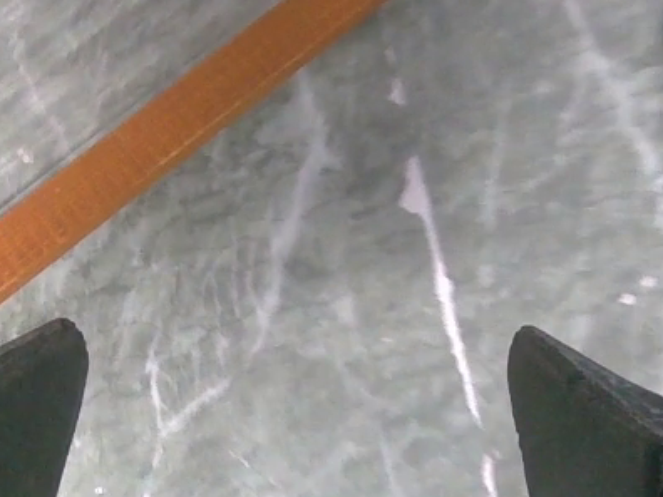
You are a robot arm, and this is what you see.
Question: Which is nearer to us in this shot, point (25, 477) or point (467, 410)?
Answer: point (25, 477)

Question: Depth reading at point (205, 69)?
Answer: 0.239 meters

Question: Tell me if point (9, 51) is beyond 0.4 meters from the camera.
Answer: no

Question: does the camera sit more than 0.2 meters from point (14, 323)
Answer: yes

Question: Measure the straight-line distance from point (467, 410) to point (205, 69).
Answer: 0.153 meters

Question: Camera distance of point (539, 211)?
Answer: 0.273 meters

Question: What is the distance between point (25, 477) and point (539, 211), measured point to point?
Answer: 0.207 meters

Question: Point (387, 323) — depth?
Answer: 0.263 meters

